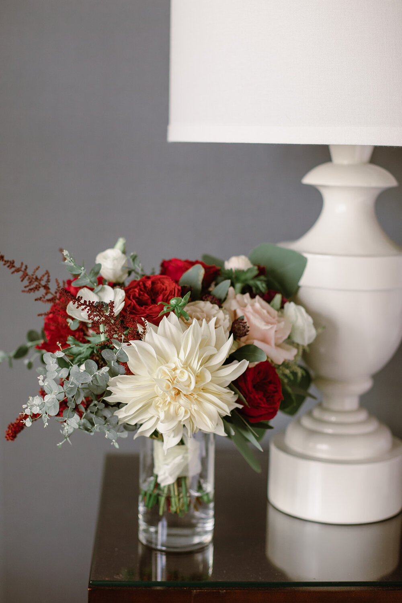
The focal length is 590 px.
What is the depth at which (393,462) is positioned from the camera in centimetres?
84

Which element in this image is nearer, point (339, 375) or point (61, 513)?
point (339, 375)

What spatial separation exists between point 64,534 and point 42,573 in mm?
88

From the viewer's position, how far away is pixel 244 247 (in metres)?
1.10

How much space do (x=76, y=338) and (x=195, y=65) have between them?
1.16ft

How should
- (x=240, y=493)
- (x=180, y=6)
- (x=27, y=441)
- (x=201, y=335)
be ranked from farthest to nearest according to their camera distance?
(x=27, y=441)
(x=240, y=493)
(x=180, y=6)
(x=201, y=335)

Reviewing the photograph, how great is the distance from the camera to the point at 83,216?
1078mm

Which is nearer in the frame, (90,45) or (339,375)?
(339,375)

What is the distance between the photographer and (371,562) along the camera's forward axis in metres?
0.75

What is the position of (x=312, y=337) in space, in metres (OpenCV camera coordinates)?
(0.15, 0.05, 0.78)

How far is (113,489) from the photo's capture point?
94cm

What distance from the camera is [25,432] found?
1124mm

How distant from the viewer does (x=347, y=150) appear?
0.83 metres

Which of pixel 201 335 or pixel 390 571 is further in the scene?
pixel 390 571

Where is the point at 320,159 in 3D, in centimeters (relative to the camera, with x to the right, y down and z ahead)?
(22, -26, 109)

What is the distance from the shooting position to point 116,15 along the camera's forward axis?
40.1 inches

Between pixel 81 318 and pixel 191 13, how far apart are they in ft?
1.26

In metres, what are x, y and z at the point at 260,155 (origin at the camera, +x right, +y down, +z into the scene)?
(0.11, -0.27, 1.08)

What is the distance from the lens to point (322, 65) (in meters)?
0.62

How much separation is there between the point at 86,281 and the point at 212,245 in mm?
458

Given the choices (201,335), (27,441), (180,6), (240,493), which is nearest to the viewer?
(201,335)

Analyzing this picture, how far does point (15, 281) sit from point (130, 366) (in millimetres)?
552

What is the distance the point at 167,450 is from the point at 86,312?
21cm
